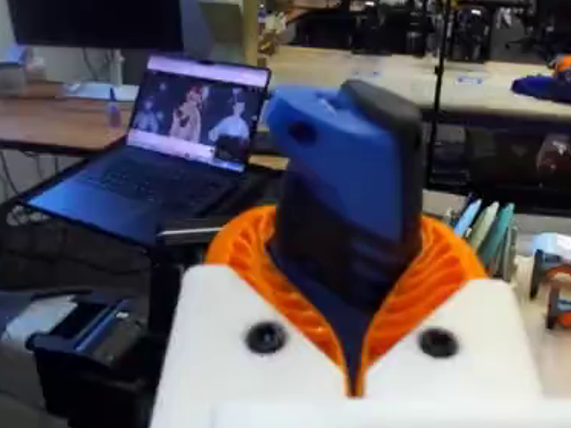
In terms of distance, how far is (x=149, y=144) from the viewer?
116.2cm

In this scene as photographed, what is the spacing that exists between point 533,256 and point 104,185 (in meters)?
0.757

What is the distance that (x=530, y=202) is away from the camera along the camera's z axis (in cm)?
208.8

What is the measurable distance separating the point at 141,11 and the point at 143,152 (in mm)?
877

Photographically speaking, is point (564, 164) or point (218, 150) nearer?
point (218, 150)

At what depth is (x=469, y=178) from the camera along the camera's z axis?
288.1 centimetres

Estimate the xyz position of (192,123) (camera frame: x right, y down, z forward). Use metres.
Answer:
(-0.182, -0.180, 1.119)

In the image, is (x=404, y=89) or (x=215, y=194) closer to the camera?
(x=215, y=194)

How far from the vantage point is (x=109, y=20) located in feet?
6.152

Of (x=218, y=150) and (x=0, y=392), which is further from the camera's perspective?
(x=218, y=150)

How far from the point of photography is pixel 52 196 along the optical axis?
3.423 ft

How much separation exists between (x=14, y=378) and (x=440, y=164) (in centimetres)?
290.0

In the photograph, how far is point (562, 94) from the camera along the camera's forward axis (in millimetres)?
2268

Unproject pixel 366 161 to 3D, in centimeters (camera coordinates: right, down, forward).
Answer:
(2.3, -1.5, 15.8)

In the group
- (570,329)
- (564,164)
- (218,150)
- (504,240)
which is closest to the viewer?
(570,329)

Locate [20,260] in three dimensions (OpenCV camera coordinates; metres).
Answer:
(-1.107, 0.194, 2.496)

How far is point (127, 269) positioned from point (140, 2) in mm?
1103

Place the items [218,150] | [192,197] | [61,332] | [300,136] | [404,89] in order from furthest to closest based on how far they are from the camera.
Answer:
[404,89] → [218,150] → [192,197] → [61,332] → [300,136]

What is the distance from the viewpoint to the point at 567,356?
0.651 m

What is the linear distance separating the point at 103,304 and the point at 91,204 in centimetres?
64.2

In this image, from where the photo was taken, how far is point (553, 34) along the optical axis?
5.582 m

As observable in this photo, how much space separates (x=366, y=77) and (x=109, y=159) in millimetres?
1645

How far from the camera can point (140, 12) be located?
184.2cm
